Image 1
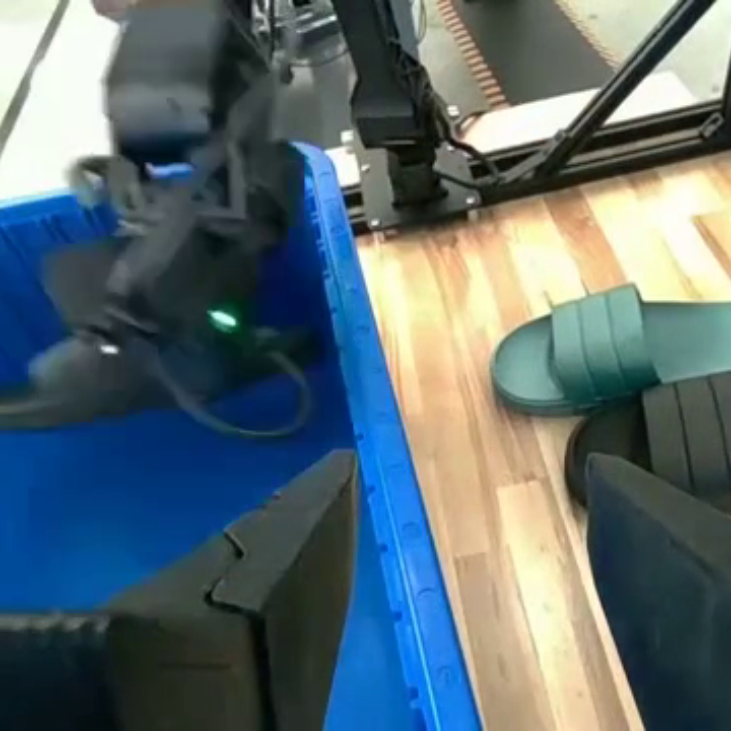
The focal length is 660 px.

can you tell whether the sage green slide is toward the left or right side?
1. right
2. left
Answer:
1. right
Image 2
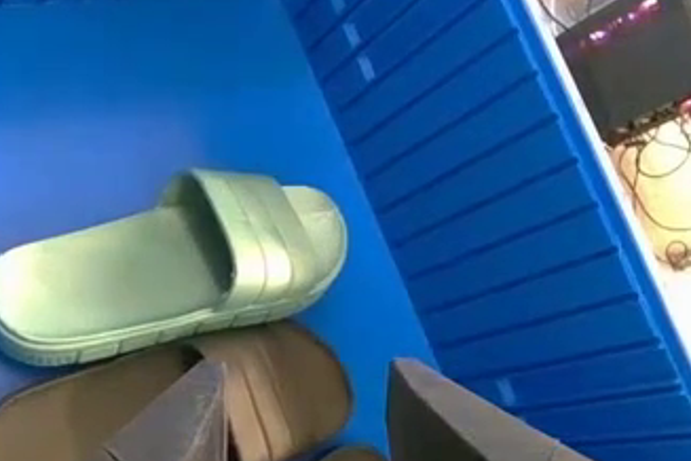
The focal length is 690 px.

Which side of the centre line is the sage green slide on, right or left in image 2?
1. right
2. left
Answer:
2. left
